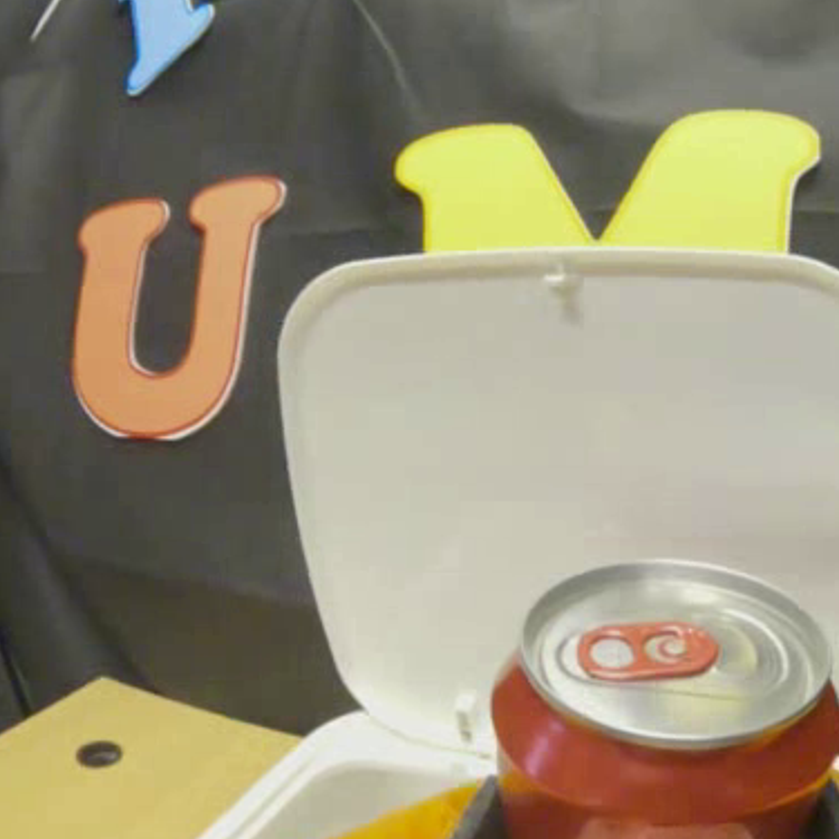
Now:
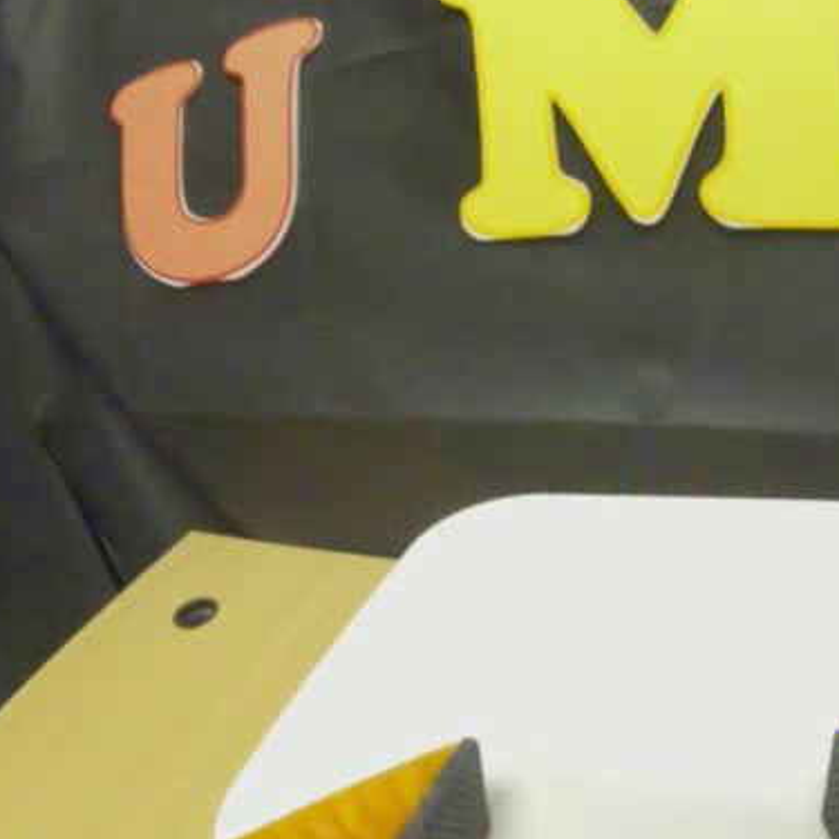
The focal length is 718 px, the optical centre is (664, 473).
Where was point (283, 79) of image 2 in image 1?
[242, 240]
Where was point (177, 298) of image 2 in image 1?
[114, 447]
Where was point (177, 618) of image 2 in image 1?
[81, 755]
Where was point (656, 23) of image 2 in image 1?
[597, 230]
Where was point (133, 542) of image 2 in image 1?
[43, 674]
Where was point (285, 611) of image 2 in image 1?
[189, 768]
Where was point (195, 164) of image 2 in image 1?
[149, 313]
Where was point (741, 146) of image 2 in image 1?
hidden
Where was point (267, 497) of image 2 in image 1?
[179, 660]
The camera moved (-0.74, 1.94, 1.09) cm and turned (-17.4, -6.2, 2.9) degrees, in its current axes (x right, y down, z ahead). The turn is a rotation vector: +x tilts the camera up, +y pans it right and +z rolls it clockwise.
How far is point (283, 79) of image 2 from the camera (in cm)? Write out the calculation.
In image 1: (242, 240)
Lens distortion: too large to triangulate
Depth ≈ 50.2 cm
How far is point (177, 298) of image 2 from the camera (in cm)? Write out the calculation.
In image 1: (114, 447)
Lens distortion: too large to triangulate
Depth ≈ 62.2 cm
